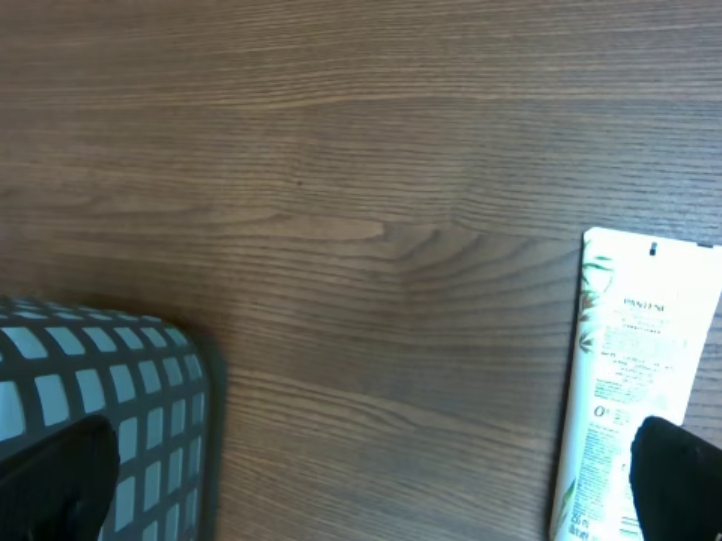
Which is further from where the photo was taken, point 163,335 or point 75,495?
point 163,335

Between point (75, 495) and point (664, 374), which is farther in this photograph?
point (664, 374)

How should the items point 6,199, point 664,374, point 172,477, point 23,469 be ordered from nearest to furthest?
point 23,469 → point 664,374 → point 172,477 → point 6,199

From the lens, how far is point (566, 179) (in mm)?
306

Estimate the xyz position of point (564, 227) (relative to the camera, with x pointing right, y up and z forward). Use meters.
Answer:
(0.129, 0.027, 0.306)

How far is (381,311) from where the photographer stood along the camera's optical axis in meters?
0.345

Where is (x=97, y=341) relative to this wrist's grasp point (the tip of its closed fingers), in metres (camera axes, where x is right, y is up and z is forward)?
(-0.143, -0.005, 0.170)

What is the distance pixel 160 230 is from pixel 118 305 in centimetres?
7.8

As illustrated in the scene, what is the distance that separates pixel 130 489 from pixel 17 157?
1.206 ft

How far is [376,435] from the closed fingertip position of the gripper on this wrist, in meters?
0.262

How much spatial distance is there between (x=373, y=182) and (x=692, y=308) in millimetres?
211

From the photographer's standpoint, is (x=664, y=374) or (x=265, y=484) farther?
(x=265, y=484)

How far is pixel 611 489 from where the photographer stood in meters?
0.264

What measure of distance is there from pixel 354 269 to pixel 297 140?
0.355 ft

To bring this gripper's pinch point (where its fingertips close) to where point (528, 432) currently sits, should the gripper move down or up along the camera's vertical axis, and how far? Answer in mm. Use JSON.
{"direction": "down", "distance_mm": 70}

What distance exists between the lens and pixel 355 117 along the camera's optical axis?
13.94 inches

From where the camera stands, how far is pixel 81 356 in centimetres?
24.9

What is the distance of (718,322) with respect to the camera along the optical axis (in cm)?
27.7

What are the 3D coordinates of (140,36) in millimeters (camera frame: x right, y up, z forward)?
(-190, 202, 422)

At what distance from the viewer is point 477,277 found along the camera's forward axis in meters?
0.323

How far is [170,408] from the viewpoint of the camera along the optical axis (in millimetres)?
300

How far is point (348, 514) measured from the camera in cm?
35.0

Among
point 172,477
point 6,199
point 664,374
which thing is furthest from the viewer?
point 6,199

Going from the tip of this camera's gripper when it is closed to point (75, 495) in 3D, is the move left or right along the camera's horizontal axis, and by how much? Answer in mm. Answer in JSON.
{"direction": "left", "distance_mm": 47}

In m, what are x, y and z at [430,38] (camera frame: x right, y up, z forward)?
(0.049, 0.161, 0.337)

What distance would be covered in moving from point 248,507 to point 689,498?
1.193ft

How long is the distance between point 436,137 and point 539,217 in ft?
0.287
